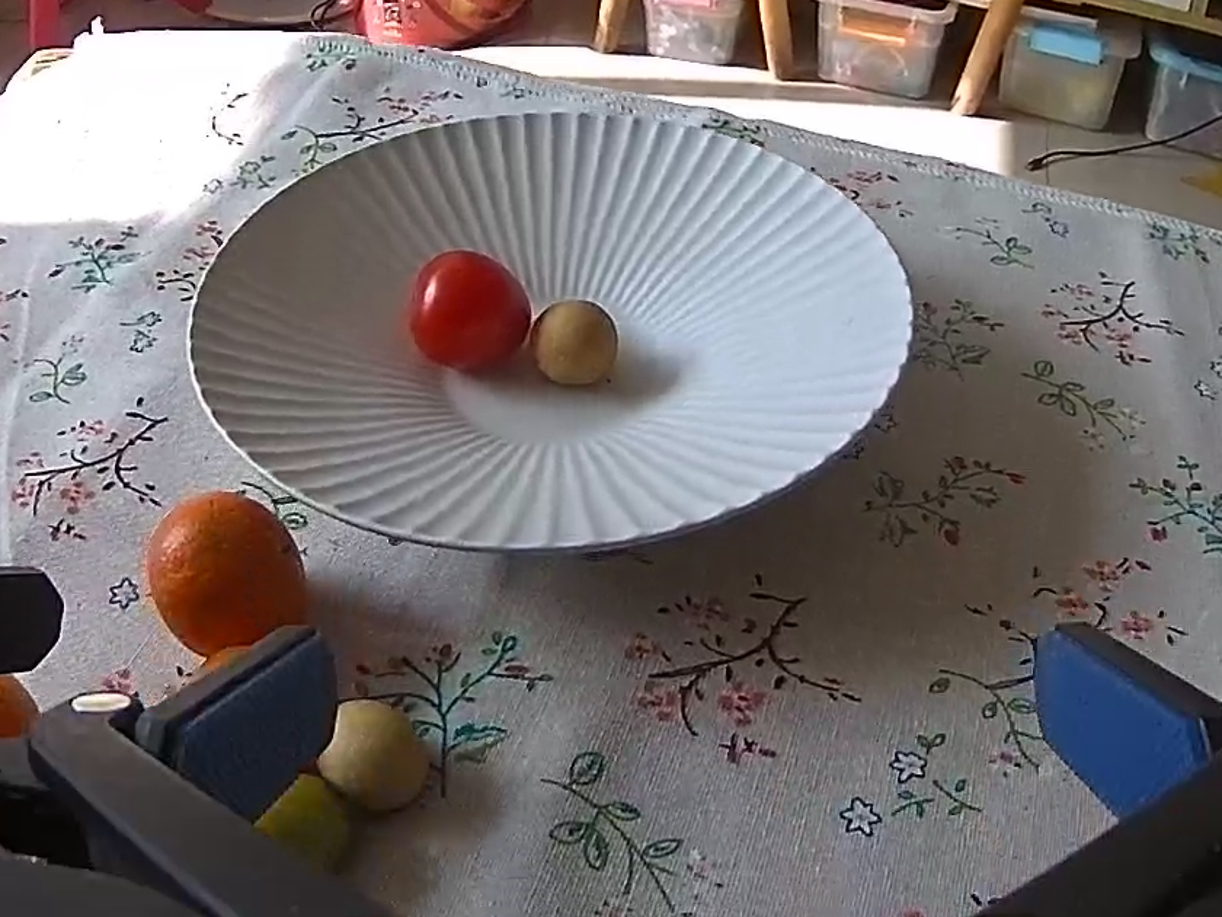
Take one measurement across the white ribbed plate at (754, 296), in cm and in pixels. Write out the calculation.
Actual span ≈ 20.3 cm
Edges: (191, 331), (909, 331)
Apparent span = 909 - 191 = 718 px
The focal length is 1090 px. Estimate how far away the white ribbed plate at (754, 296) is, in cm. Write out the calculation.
Depth = focal length * actual span / apparent span = 1090 * 20.3 / 718 = 30.8 cm
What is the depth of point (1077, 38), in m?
1.153
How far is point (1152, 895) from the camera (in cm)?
5.9
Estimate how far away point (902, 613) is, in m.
0.276
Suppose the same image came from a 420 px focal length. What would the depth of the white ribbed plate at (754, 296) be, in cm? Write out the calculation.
Depth = focal length * actual span / apparent span = 420 * 20.3 / 718 = 11.9 cm
